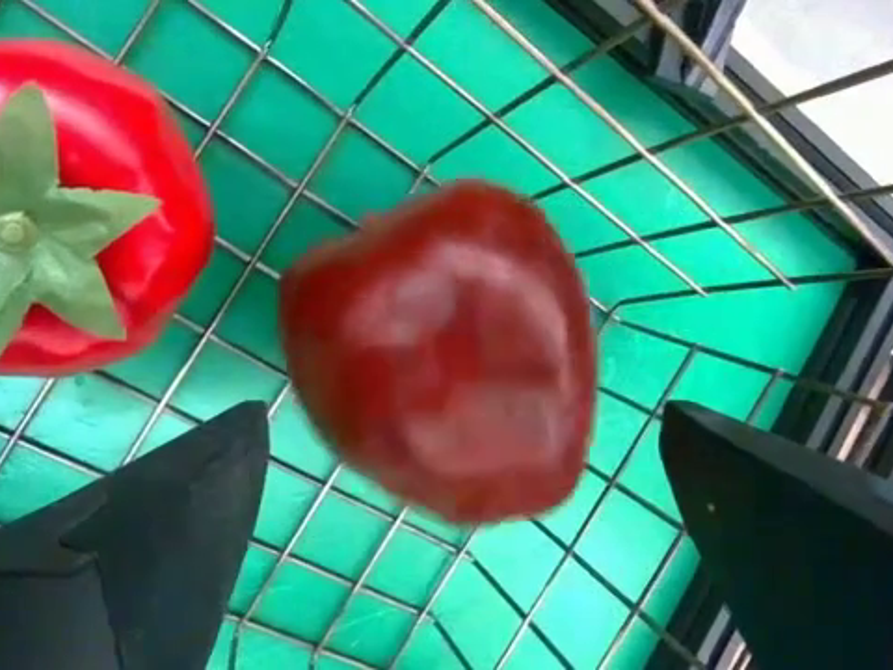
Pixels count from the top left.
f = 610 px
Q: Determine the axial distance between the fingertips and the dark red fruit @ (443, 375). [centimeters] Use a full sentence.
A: Counting only the direction the gripper points, the dark red fruit @ (443, 375) is ahead of the jaw tips by 2 cm.
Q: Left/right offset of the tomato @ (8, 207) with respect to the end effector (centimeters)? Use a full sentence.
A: For the fingers to line up with the tomato @ (8, 207), the hand should shift 8 cm to the left.
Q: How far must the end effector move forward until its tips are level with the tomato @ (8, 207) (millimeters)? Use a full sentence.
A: Looking down the gripper's axis, the fingertips are behind the tomato @ (8, 207) by 7 mm.
